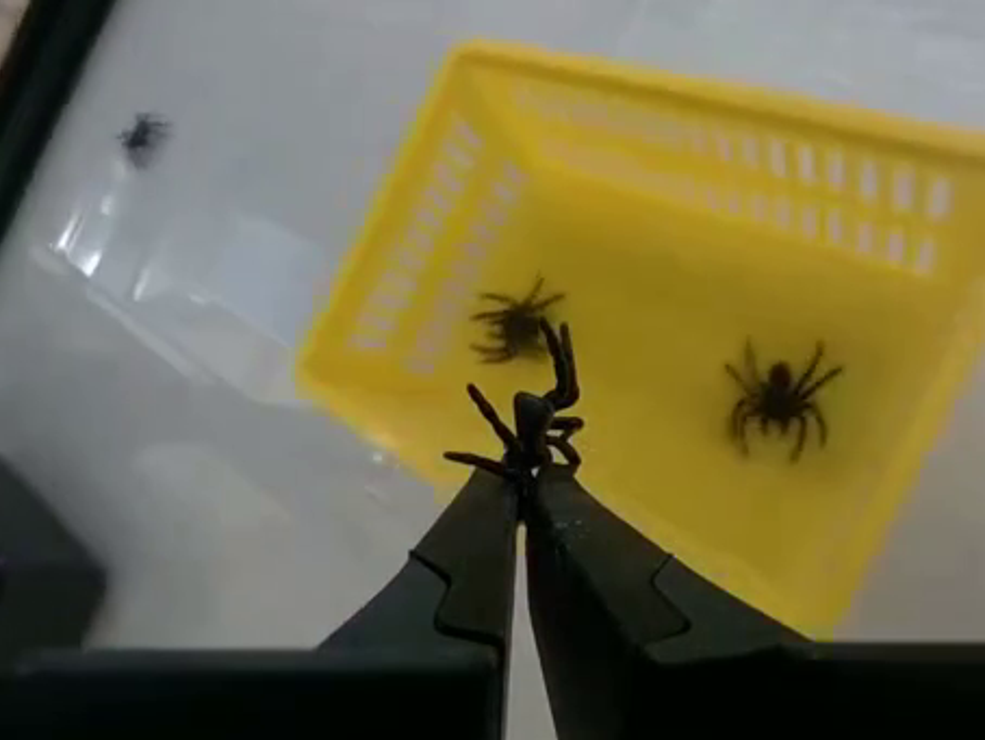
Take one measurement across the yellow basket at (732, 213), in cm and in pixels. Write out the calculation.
Physical size ~ 15.1 cm
Edge pixels: (389, 178), (951, 403)
Size in the image = sqrt((951 - 389)**2 + (403 - 178)**2) = 605 px
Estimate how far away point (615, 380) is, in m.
0.216
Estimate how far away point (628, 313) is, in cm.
21.8
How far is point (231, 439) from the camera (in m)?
0.301
